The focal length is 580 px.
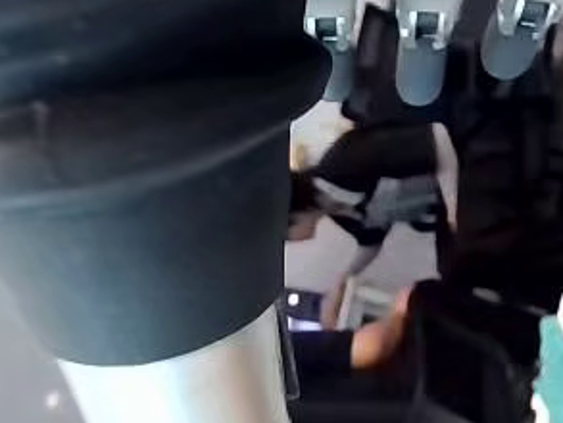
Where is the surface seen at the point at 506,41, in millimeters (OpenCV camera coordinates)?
(70, -53, 177)

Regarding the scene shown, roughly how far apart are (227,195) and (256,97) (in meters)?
0.012

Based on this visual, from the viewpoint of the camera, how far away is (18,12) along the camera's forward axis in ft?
0.138

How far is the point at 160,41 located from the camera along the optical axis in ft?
0.157

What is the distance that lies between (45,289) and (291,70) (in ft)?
0.132

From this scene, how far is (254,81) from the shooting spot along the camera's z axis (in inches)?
2.05

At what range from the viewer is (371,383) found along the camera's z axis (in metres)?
1.147

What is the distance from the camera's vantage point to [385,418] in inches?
40.50

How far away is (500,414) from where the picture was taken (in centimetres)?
105.3

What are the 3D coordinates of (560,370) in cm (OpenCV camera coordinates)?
(40.1, 22.8, 80.5)

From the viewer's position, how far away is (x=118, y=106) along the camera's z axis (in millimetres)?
49

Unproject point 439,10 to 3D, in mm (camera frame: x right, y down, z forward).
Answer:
(42, -53, 154)

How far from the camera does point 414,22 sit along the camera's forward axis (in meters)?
0.163

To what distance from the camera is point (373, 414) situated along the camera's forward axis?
40.65 inches
